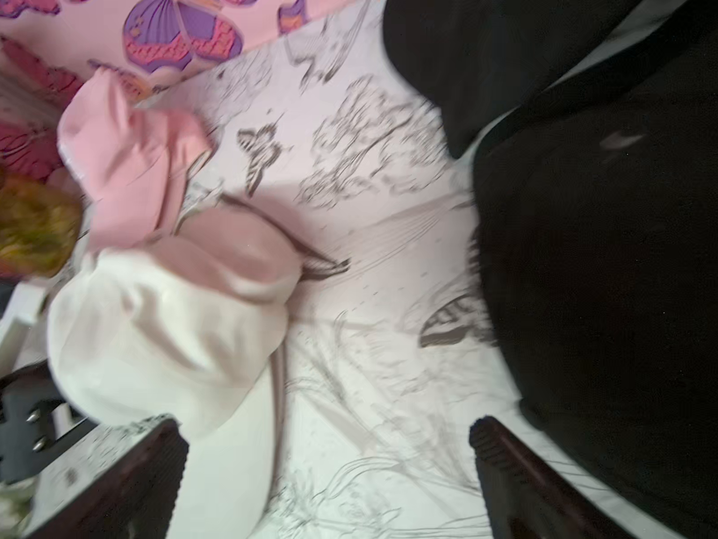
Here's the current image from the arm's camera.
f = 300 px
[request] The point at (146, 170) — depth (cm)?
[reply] That's 32.9 centimetres.
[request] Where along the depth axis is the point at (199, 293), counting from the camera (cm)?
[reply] 16.9 centimetres from the camera.
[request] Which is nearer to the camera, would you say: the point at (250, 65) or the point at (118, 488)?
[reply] The point at (118, 488), by the look of it.
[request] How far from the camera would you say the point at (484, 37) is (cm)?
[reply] Close to 17.8 centimetres.
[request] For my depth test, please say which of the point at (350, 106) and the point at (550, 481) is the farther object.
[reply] My answer is the point at (350, 106).
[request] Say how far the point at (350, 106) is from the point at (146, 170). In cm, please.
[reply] It's about 24.7 centimetres.
